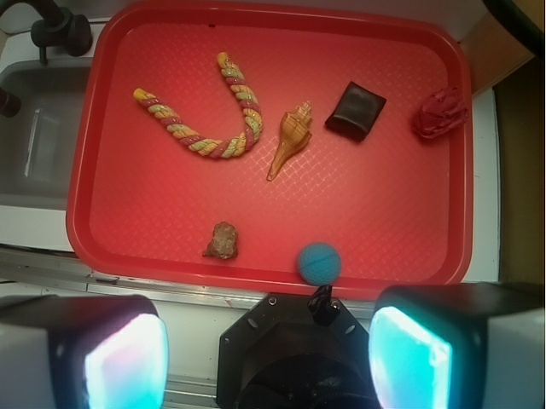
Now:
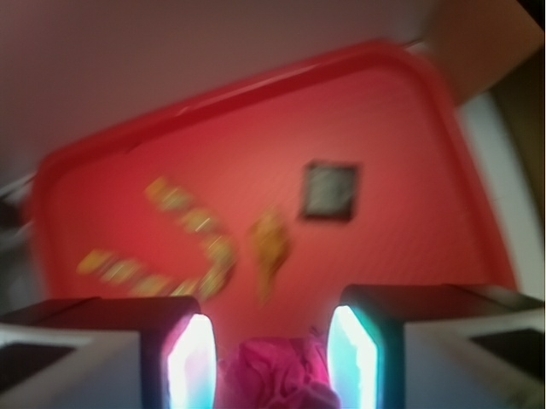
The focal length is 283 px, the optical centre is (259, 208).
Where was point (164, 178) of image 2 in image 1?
[228, 55]
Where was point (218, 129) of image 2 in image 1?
[286, 37]
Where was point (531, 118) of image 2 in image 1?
[519, 123]
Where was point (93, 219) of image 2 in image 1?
[154, 63]
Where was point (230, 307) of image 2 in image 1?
[241, 172]
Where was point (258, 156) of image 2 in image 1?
[309, 68]
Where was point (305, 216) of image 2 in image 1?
[327, 126]
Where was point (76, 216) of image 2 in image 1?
[140, 56]
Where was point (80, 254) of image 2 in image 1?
[130, 86]
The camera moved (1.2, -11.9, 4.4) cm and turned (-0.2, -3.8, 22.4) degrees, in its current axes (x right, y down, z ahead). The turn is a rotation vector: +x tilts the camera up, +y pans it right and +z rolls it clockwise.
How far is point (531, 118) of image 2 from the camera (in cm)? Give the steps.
Match in image 1: (519, 123)
Lens distortion: too large to triangulate
Depth ≈ 20.7 cm
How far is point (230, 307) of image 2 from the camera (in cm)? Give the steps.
Match in image 1: (241, 172)
Lens distortion: small
With the camera's turn undone = (241, 172) rotated by (0.2, 3.8, -22.4) degrees = (247, 177)
Disparity in y = 177 − 307 = -130 px
Pixels from centre = 177 − 208 = -31 px
Depth = (focal length × move down − pixels from centre × move ahead) ÷ disparity = (283 × (-11.9) − (-31) × 4.4) ÷ (-130) = (-3367.7 − (-136.4)) ÷ (-130) = -3231.3 ÷ (-130) = 24.9 cm
